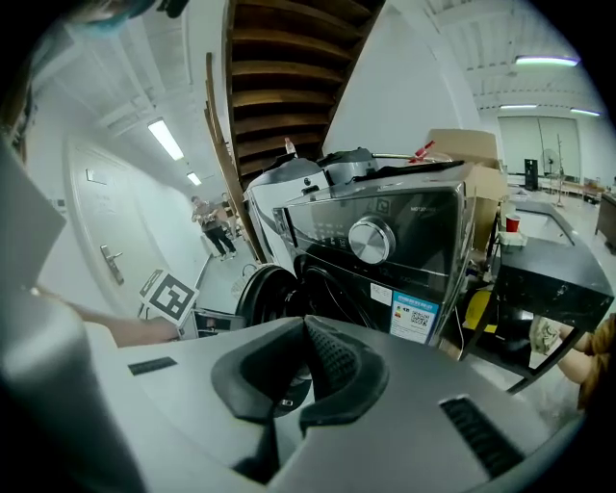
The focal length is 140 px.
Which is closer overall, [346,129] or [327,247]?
[327,247]

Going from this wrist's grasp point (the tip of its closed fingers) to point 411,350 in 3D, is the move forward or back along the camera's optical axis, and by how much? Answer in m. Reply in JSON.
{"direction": "back", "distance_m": 0.054}

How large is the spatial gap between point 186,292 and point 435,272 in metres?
0.34

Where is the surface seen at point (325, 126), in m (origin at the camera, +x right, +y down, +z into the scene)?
(0.261, -1.531, 1.592)

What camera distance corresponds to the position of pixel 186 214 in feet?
10.14

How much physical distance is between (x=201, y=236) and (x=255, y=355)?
4598 mm

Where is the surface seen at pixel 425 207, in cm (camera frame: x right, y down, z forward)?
(12.5, -3.8, 12.4)

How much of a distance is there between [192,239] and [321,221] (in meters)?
3.74

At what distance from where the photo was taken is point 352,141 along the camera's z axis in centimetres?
147.3

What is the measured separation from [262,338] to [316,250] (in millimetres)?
290

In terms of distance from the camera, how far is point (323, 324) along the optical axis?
0.297 feet

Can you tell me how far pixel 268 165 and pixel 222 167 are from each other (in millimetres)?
564

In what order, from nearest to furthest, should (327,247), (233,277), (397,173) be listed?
(327,247), (397,173), (233,277)

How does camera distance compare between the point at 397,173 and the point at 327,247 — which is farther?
the point at 397,173

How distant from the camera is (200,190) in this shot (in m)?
3.64

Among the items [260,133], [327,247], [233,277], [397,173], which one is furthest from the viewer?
[233,277]

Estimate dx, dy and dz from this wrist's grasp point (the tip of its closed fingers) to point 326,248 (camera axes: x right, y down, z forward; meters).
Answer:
(0.051, -0.042, 0.199)

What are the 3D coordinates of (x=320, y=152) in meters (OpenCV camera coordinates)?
(0.213, -1.371, 1.976)

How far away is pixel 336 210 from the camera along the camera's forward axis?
23.6cm

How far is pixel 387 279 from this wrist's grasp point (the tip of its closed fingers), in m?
0.16

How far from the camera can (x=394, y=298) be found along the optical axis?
19.8cm

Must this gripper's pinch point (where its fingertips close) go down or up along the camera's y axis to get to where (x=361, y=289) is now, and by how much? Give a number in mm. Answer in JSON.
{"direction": "down", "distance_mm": 32}

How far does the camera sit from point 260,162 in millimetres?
1648

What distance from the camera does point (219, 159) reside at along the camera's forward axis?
4.823 feet

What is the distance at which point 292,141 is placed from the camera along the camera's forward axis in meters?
1.59

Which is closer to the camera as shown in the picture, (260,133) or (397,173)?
(397,173)

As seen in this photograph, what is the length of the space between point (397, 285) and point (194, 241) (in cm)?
398.4
